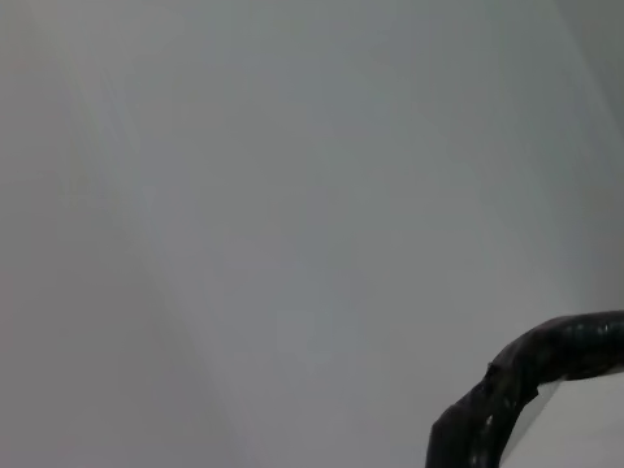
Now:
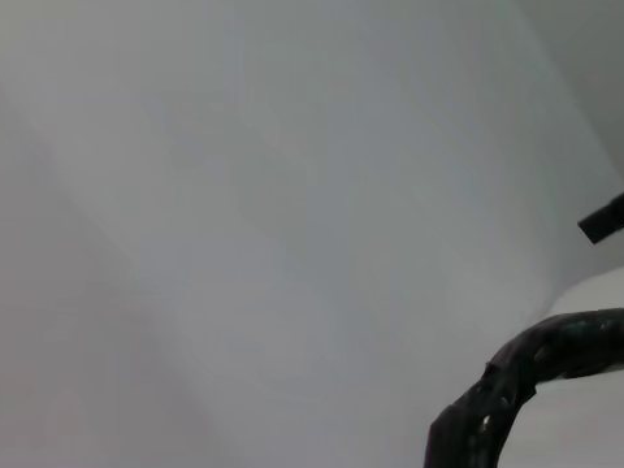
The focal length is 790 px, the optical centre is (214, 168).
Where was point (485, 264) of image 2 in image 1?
[526, 301]
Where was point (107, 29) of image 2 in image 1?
[160, 26]
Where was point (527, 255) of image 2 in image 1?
[569, 295]
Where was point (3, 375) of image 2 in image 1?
[27, 373]
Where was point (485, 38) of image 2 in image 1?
[541, 67]
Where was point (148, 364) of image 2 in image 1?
[176, 376]
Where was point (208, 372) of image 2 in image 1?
[236, 389]
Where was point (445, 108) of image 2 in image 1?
[496, 136]
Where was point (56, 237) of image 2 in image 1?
[92, 235]
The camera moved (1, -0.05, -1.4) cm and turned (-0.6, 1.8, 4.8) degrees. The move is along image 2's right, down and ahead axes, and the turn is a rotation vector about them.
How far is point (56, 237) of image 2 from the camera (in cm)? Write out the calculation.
In image 1: (92, 235)
Lens distortion: small
Corrected for the turn = (92, 235) rotated by (0.6, -1.8, -4.8) degrees = (72, 238)
Shift in x = 72 - 56 = 16 px
Pixels from centre = 72 - 214 = -142 px
Depth = (focal length * move right - pixels from centre * move ahead) / shift = (790 * 1 - (-142) * (-1.4)) / 16 = (790 - 198.8) / 16 = 591.2 / 16 = 37.0 cm
